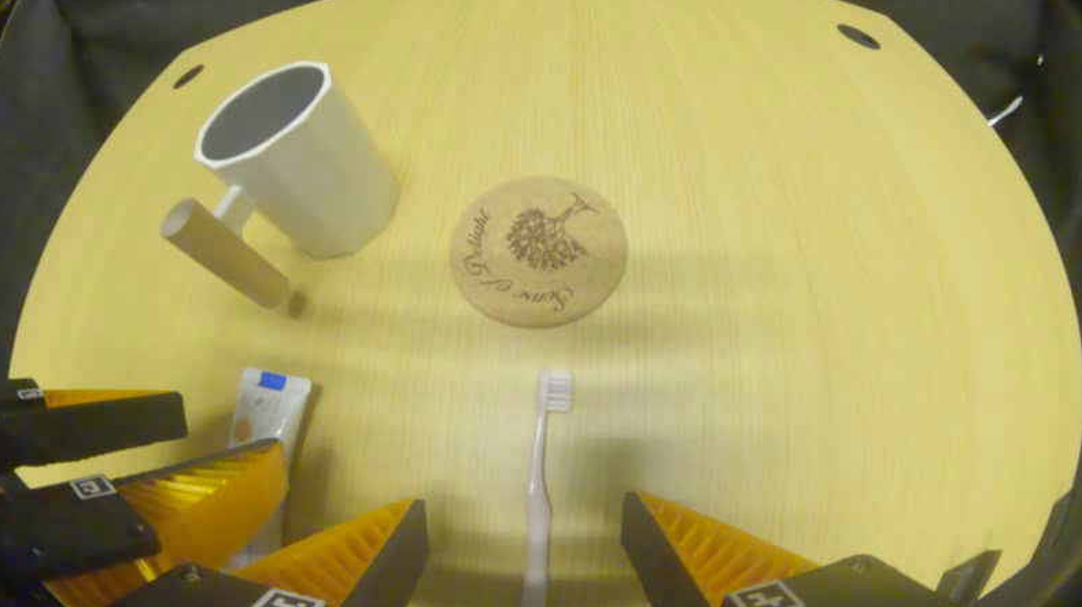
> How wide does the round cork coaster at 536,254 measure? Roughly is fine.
91 millimetres
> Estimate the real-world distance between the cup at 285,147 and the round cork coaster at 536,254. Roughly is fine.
134 millimetres
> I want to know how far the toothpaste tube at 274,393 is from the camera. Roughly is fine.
186 millimetres
